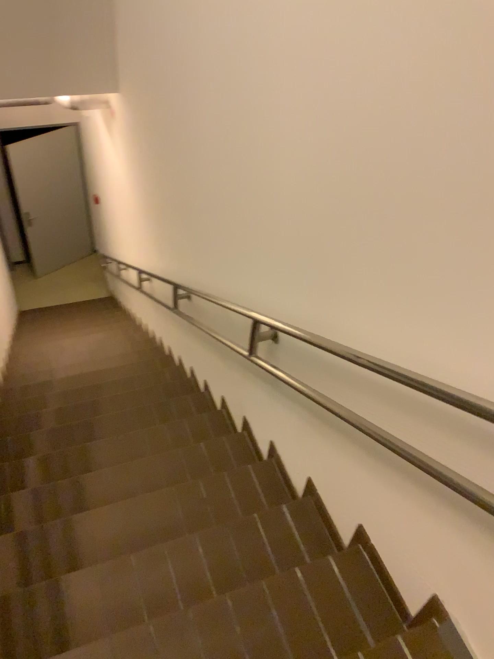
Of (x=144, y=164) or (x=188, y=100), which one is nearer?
(x=188, y=100)

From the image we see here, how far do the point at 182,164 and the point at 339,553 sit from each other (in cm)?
185

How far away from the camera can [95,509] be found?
2.07 meters

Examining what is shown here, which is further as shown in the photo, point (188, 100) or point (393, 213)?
point (188, 100)

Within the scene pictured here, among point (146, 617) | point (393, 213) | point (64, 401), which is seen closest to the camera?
point (393, 213)

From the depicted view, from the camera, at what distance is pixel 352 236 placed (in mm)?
1333

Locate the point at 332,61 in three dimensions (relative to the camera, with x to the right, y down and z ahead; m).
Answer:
(0.20, -0.60, 1.25)

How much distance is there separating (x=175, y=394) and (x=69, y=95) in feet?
7.34

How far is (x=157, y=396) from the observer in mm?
3229

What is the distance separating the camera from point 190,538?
1812 millimetres

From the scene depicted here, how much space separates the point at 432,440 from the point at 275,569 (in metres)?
0.73

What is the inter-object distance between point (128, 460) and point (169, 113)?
1.65 meters

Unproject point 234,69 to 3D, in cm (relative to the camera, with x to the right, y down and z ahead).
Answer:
(-4, -84, 182)

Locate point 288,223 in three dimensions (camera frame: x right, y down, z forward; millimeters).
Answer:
(128, -299, 1657)

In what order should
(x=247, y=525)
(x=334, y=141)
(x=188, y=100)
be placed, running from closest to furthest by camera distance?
(x=334, y=141)
(x=247, y=525)
(x=188, y=100)

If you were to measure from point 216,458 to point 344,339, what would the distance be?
115 centimetres

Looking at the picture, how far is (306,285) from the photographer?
163cm

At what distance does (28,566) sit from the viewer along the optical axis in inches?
71.7

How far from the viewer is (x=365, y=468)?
150cm

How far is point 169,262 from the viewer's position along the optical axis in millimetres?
3268

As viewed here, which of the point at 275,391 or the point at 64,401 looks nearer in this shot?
the point at 275,391

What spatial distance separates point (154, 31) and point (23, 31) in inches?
53.7

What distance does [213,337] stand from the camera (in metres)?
2.62
